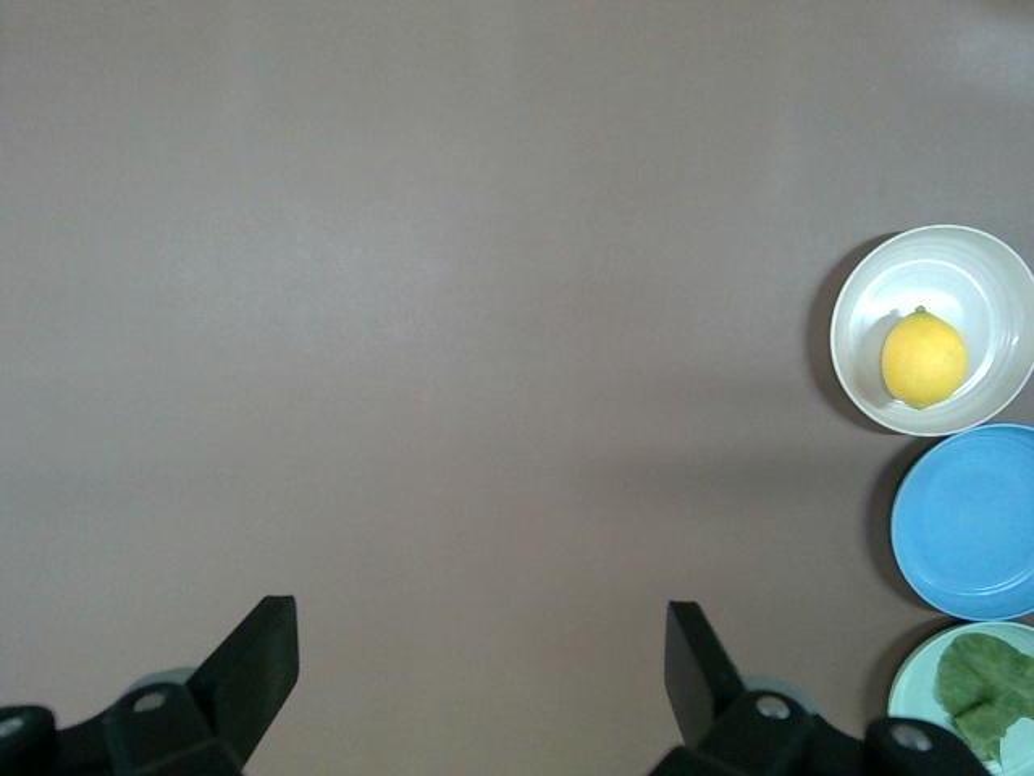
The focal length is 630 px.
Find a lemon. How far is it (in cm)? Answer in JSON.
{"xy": [923, 358], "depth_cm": 55.0}
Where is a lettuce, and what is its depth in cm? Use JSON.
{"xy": [983, 679], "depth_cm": 62.4}
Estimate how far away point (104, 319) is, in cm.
61.6
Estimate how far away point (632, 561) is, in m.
0.635
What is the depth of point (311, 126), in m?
0.593
